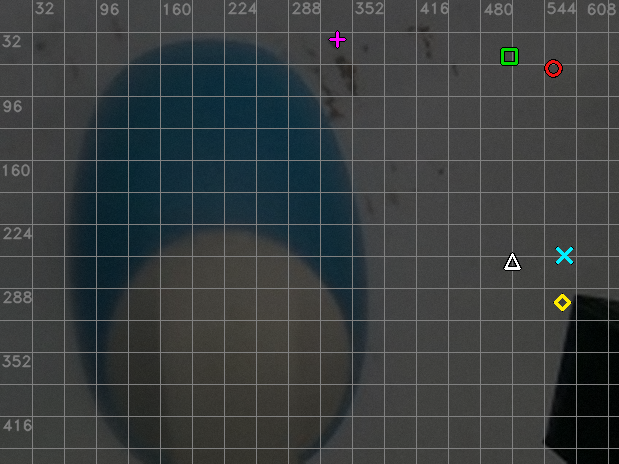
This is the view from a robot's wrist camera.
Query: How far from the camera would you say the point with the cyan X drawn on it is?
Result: 296 millimeters.
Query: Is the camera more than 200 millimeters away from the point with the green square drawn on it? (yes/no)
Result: Yes.
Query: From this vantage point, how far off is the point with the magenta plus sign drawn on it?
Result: 267 millimeters.
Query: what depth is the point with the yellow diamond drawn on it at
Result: 299 millimeters.
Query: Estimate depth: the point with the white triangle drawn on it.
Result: 292 millimeters.
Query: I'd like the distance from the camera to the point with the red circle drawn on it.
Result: 285 millimeters.
